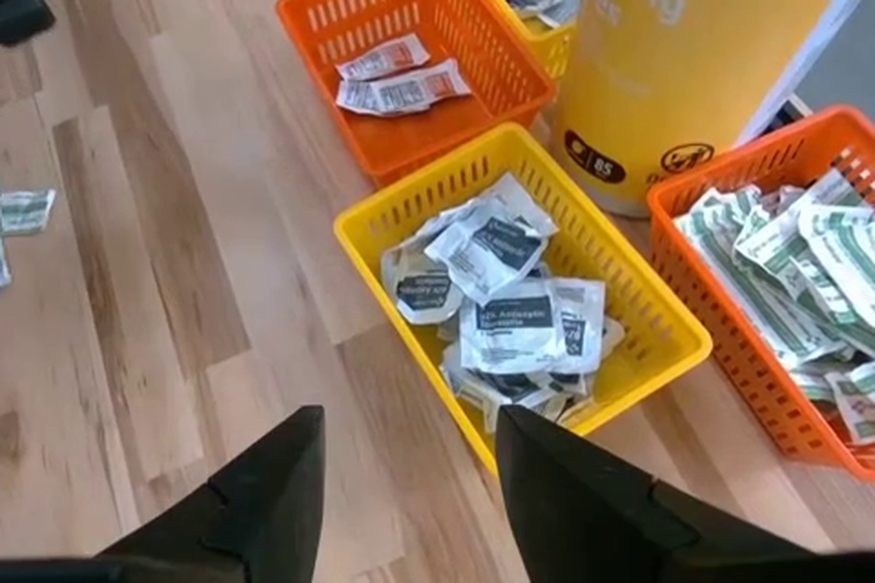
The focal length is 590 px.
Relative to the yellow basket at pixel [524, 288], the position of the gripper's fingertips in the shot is lower.
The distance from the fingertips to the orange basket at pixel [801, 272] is 9.4 in.
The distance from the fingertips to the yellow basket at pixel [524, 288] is 8.1 in.
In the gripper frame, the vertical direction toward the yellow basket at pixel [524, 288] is down.
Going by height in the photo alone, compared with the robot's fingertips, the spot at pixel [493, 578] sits lower.
